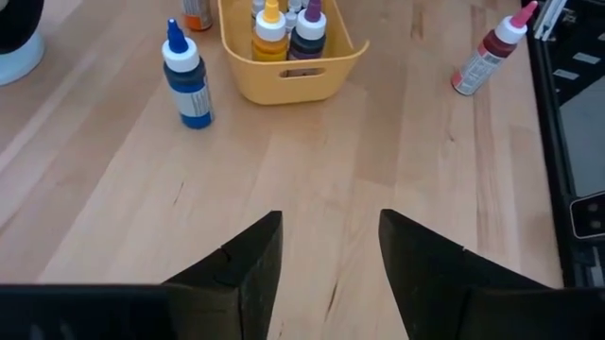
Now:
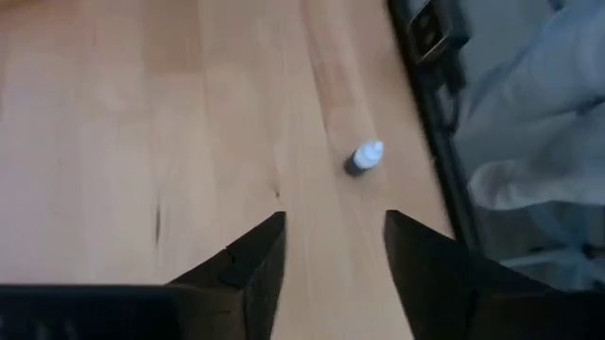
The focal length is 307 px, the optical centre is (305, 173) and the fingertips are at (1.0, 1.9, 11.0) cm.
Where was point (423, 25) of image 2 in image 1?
[591, 210]
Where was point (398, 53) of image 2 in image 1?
[553, 222]
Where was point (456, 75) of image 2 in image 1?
out of view
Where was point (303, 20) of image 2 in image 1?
[476, 169]
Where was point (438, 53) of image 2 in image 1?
[601, 239]
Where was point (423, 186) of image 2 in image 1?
out of view
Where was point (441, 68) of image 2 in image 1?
[598, 252]
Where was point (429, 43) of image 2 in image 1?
[596, 228]
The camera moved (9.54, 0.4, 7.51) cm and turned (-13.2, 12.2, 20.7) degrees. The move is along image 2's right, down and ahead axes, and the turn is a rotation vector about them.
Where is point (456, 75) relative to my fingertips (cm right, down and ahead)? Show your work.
Same point in image 1: out of view, so can't triangulate
Depth ≈ 26.3 cm
Right of the camera = (x - centre x) · depth / focal length = (456 - 305) · 26.3 / 307 = 12.9 cm
Down from the camera = (y - centre y) · depth / focal length = (75 - 173) · 26.3 / 307 = -8.4 cm
From the fingertips = (right, down, depth) - fingertips = (12.9, -8.4, 26.3) - (1.0, 1.9, 11.0) = (11.9, -10.3, 15.3) cm
Between the fingers? no
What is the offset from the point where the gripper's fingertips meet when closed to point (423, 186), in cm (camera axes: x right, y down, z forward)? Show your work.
Same point in image 1: out of view, so can't triangulate
Depth ≈ 27.0 cm
Right of the camera = (x - centre x) · depth / focal length = (423 - 305) · 27.0 / 307 = 10.4 cm
Down from the camera = (y - centre y) · depth / focal length = (186 - 173) · 27.0 / 307 = 1.1 cm
From the fingertips = (right, down, depth) - fingertips = (10.4, 1.1, 27.0) - (1.0, 1.9, 11.0) = (9.4, -0.8, 16.0) cm
Between the fingers? no
